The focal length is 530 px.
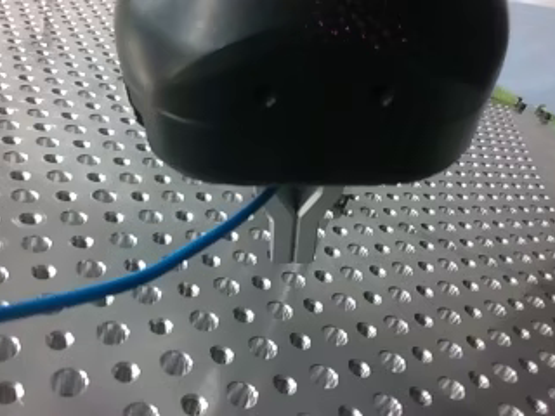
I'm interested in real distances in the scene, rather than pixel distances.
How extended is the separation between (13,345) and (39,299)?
0.02 meters

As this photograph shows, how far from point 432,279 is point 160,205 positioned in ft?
0.39

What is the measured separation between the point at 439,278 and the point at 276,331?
9.3 centimetres

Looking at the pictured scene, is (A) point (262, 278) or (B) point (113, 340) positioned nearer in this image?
(B) point (113, 340)

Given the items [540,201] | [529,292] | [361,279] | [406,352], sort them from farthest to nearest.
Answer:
[540,201]
[529,292]
[361,279]
[406,352]

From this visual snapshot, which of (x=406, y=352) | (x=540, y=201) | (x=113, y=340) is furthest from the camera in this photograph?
(x=540, y=201)

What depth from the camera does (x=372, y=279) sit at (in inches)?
8.33

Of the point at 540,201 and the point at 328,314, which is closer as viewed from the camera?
the point at 328,314

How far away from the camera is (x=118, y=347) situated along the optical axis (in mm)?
142

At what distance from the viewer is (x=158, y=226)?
0.20 meters

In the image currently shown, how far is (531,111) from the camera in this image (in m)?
0.62

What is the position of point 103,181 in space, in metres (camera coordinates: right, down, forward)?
(-0.071, -0.011, 0.212)

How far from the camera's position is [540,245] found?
11.57 inches

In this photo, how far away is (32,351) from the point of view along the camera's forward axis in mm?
132

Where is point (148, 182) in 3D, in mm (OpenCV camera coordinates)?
(-55, -11, 222)

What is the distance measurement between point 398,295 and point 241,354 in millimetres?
82

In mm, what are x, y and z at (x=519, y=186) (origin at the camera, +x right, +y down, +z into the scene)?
(166, -15, 371)

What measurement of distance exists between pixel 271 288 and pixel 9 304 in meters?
0.08

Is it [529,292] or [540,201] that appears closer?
[529,292]

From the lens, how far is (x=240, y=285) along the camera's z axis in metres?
0.18

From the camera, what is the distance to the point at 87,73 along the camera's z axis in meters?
0.31

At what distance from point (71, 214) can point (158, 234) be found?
3.2 centimetres

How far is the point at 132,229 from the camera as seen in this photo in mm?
190
